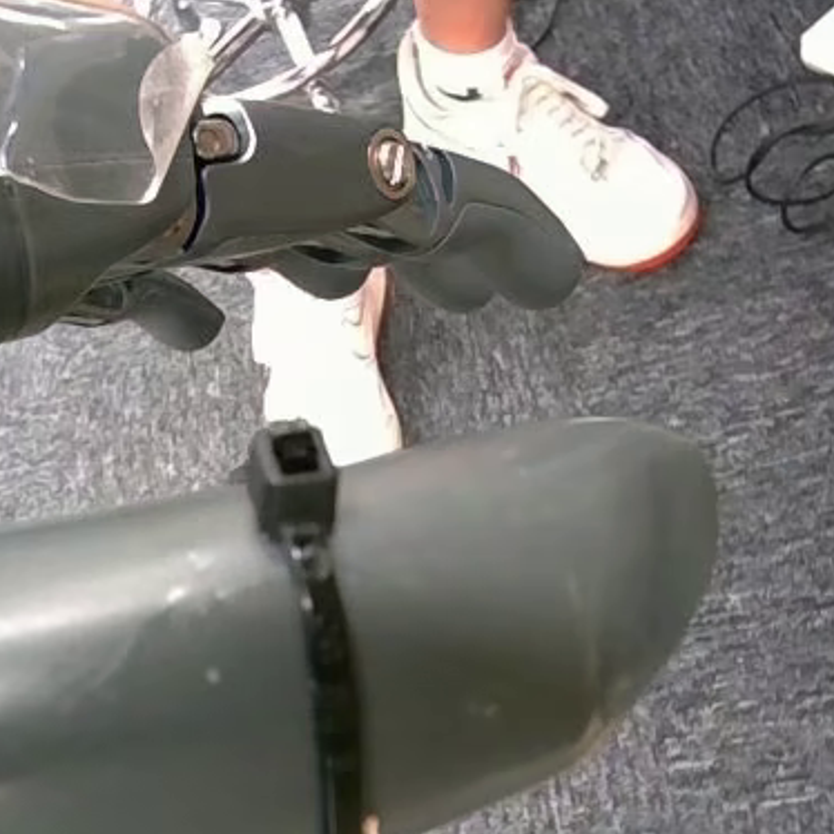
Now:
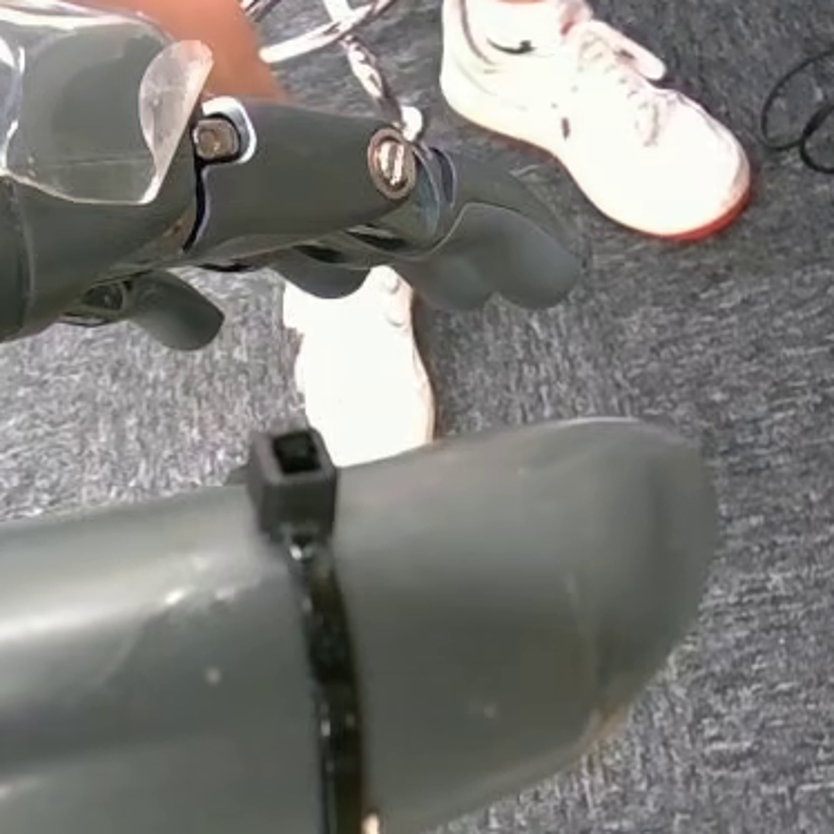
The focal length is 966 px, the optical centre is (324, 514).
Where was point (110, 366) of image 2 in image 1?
[87, 405]
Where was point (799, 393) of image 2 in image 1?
[752, 417]
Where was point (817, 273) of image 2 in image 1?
[767, 301]
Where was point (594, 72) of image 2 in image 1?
[538, 114]
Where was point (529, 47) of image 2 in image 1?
[476, 94]
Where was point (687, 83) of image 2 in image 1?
[640, 120]
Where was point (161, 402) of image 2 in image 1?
[137, 439]
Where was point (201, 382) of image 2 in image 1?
[176, 418]
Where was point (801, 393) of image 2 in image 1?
[754, 417]
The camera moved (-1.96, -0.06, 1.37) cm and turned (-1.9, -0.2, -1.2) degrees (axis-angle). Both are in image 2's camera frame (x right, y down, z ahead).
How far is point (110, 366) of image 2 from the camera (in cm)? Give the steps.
In image 1: (87, 405)
Lens distortion: small
Corrected for the turn = (87, 405) rotated by (1.9, 0.2, 1.2) degrees = (92, 368)
Parallax in x = 92 - 110 = -18 px
Pixels from centre = 92 - 324 = -232 px
Depth = (focal length * move right - pixels from centre * move ahead) / parallax = (966 * (-1.96) - (-232) * 1.37) / (-18) = (-1893.36 - (-317.84)) / (-18) = -1575.52 / (-18) = 87.5 cm
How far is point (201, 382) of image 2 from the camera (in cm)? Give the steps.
In image 1: (176, 418)
Lens distortion: small
Corrected for the turn = (176, 418) rotated by (1.9, 0.2, 1.2) degrees = (181, 383)
Parallax in x = 181 - 201 = -20 px
Pixels from centre = 181 - 324 = -143 px
Depth = (focal length * move right - pixels from centre * move ahead) / parallax = (966 * (-1.96) - (-143) * 1.37) / (-20) = (-1893.36 - (-195.91)) / (-20) = -1697.45 / (-20) = 84.9 cm
